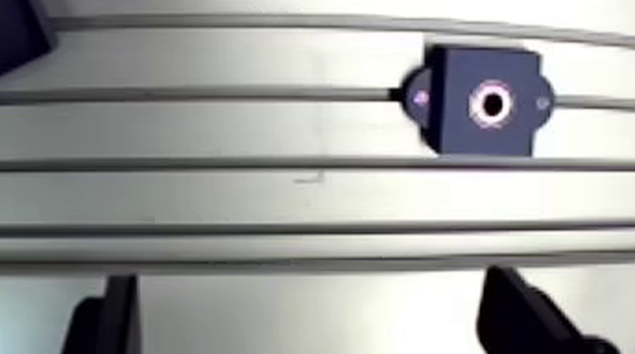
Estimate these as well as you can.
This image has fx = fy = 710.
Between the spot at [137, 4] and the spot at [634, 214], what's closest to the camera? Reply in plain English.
The spot at [137, 4] is closer to the camera.

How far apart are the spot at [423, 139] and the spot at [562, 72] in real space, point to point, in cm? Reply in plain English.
That's roughly 12.2 centimeters.

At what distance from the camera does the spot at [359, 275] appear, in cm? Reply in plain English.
Depth: 52.5 centimeters.

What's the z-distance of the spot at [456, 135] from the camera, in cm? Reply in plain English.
48.6 centimeters or so.

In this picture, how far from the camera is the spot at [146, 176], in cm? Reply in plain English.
Roughly 48.4 centimeters.

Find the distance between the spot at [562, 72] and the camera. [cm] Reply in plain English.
Close to 51.4 centimeters.

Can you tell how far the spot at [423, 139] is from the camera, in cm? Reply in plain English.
Approximately 50.9 centimeters.

